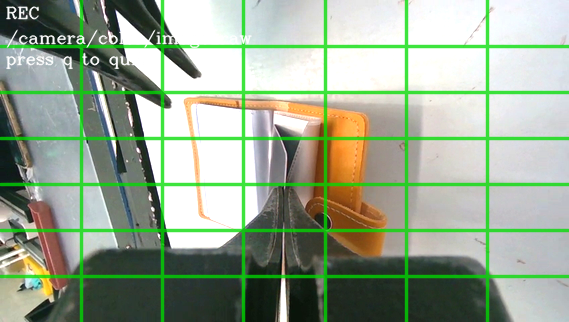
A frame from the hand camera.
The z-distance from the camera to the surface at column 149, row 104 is 266mm.
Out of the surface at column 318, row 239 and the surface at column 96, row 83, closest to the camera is the surface at column 318, row 239.
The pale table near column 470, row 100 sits 122mm from the camera.
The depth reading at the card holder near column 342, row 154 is 141mm.
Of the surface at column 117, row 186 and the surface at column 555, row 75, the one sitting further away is the surface at column 117, row 186.
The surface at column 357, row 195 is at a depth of 138mm.
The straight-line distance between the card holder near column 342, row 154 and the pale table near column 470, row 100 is 59mm.
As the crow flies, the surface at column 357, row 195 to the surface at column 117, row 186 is 317mm.
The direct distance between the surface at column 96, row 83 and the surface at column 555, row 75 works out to 374mm.
